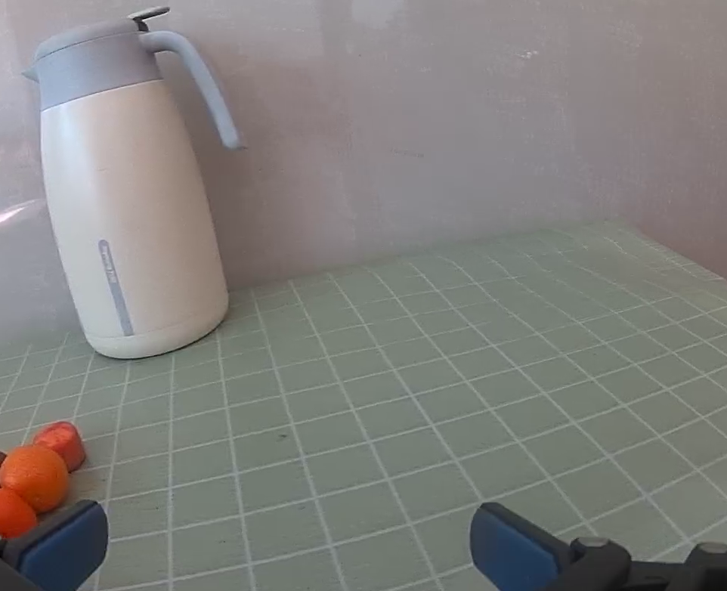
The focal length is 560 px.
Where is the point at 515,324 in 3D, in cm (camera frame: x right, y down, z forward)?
(11.4, 2.0, 41.2)

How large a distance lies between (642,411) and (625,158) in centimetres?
43.3

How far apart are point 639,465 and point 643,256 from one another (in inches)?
12.98

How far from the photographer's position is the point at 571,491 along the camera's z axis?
0.245 m

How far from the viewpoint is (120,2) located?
439 millimetres

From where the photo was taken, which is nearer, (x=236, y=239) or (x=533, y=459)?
(x=533, y=459)

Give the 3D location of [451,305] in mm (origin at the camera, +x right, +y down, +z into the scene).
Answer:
(71, 7, 450)

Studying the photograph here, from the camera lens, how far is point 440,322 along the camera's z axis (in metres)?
0.426

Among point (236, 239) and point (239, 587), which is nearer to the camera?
point (239, 587)

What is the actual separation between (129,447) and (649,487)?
29.3 centimetres

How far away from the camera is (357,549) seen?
227mm

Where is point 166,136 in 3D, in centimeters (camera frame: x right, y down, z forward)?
(-14.3, -12.3, 39.4)

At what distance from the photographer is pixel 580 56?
0.571m

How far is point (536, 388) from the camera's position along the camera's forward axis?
0.332 meters

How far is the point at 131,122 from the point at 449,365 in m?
0.282

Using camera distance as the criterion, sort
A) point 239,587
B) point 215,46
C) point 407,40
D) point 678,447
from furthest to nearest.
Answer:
1. point 407,40
2. point 215,46
3. point 678,447
4. point 239,587

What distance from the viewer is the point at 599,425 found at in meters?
0.289

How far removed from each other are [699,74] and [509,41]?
30.7 cm

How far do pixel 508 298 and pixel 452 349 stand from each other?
0.317ft

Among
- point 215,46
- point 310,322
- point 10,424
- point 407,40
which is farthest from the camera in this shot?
point 407,40

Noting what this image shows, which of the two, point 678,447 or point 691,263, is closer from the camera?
point 678,447

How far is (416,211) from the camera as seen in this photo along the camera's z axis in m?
0.578

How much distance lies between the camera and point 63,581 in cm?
8.9
